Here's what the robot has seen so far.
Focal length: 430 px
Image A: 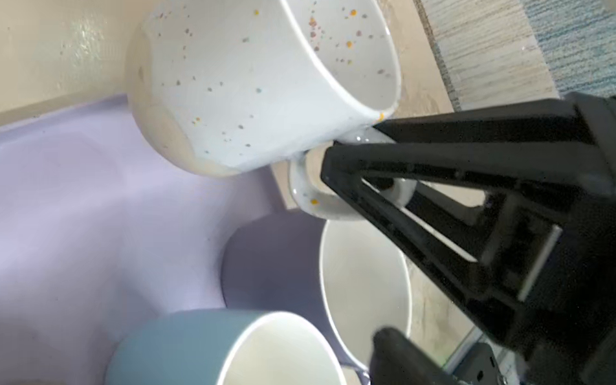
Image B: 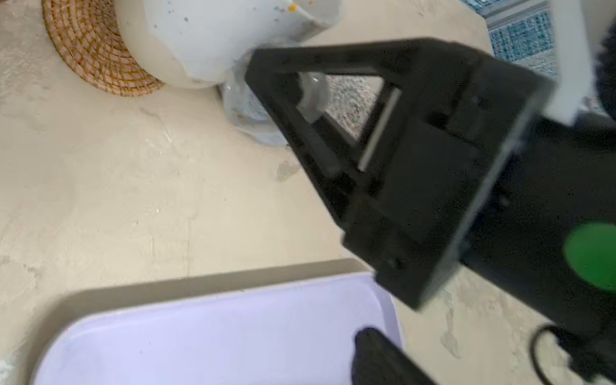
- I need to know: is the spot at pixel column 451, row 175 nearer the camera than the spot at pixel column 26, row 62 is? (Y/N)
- Y
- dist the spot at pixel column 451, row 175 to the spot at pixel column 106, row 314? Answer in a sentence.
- I get 177 mm.
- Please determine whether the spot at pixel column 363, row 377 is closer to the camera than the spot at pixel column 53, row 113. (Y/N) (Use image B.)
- Y
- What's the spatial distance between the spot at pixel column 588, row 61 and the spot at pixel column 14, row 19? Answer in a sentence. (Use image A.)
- I'd say 673 mm.
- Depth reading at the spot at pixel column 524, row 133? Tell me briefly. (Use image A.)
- About 185 mm.
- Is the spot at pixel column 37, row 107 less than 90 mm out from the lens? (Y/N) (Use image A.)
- N
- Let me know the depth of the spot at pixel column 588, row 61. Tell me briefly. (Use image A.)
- Looks like 659 mm.
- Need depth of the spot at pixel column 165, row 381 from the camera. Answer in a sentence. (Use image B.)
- I'd say 255 mm.
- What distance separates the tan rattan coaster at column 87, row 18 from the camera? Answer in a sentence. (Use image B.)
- The tan rattan coaster at column 87, row 18 sits about 240 mm away.
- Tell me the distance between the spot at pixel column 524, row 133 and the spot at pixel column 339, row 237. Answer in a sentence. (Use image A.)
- They're about 149 mm apart.
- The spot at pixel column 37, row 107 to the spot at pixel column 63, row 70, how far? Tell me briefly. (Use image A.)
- Looks like 30 mm.
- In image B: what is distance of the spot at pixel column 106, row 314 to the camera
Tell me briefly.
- About 220 mm from the camera.
